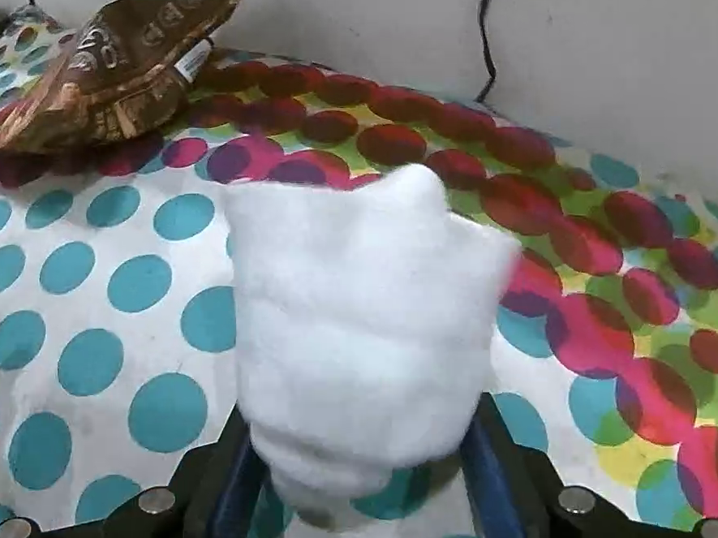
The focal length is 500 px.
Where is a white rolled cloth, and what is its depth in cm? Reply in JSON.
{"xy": [366, 326], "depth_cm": 9.1}
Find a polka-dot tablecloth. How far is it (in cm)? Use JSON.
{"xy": [81, 360], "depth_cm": 14.0}
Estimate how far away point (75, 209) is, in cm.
18.4
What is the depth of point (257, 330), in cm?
9.6
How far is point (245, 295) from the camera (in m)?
0.099
